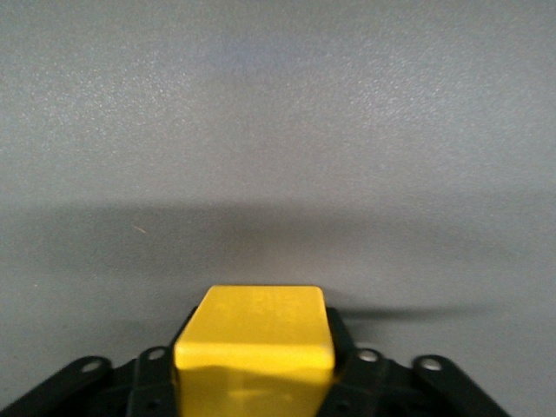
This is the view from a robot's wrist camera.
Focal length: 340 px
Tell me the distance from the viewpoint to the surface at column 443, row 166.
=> 138 mm
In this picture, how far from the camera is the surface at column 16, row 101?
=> 140 mm
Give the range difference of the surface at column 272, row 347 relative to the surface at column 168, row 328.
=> -46 mm
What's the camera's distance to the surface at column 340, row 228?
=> 143 mm
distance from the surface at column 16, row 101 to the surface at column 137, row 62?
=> 55 mm
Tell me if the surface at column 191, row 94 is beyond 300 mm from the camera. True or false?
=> false
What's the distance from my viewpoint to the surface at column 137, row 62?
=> 136 mm
